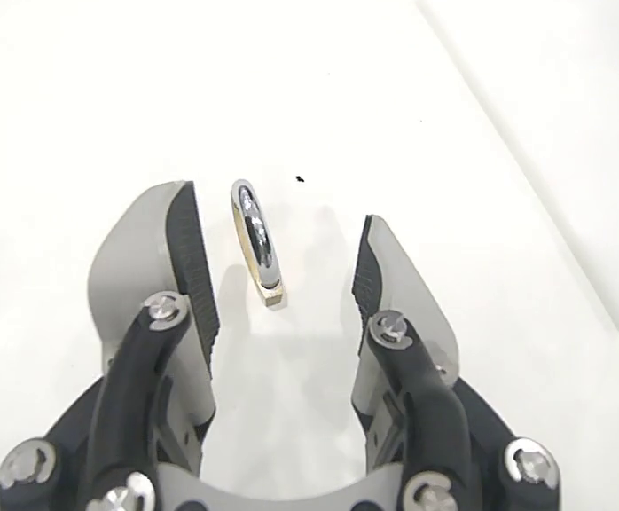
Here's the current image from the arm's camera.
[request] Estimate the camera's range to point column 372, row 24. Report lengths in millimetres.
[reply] 219 mm
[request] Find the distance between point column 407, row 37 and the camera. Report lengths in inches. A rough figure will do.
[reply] 9 in
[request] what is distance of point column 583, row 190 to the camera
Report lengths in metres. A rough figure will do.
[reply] 0.21 m
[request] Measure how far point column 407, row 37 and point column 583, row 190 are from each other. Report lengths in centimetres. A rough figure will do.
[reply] 12 cm
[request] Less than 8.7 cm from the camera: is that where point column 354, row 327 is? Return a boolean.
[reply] false
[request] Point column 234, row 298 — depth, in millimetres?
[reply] 188 mm
